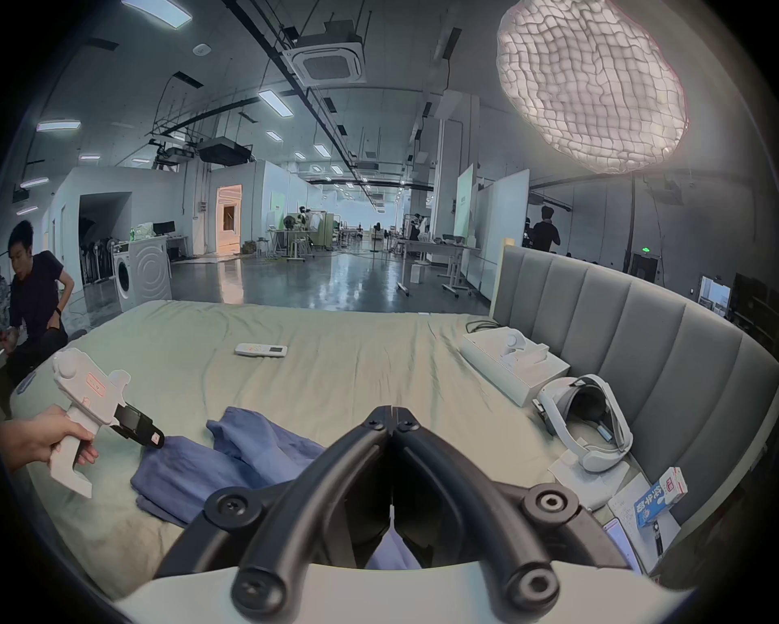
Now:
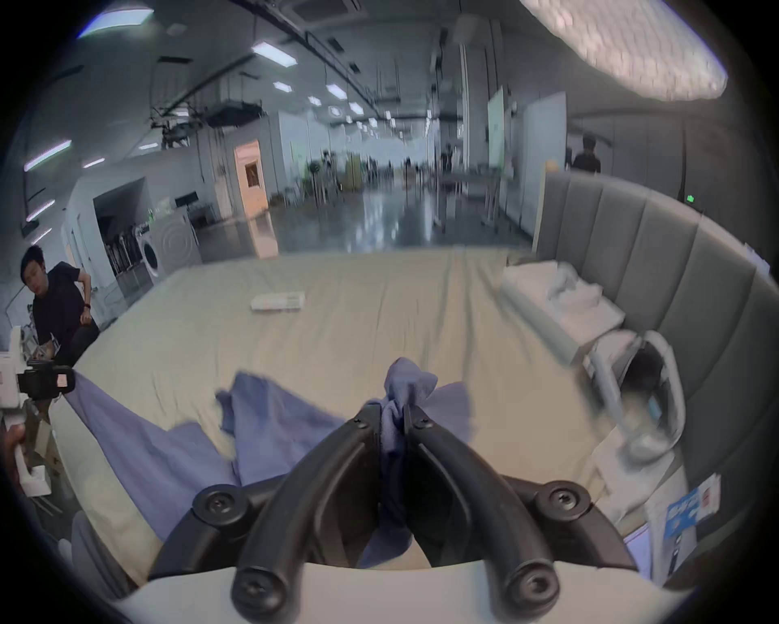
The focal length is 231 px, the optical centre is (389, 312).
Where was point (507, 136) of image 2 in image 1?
[472, 208]
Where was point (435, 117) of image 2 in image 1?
[407, 185]
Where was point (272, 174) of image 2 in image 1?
[249, 221]
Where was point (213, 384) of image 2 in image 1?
[202, 416]
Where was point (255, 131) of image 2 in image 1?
[240, 175]
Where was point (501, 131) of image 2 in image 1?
[468, 204]
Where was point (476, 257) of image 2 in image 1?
[439, 322]
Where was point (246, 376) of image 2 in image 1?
[236, 410]
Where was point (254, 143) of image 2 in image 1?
[237, 186]
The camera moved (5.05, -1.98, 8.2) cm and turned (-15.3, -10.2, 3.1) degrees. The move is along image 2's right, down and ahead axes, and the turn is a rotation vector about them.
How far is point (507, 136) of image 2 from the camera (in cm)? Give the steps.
Same point in image 1: (472, 208)
Lens distortion: too large to triangulate
Depth by eye ≈ 253.5 cm
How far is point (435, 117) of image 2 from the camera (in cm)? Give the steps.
Same point in image 1: (407, 185)
Lens distortion: too large to triangulate
Depth by eye ≈ 486.9 cm
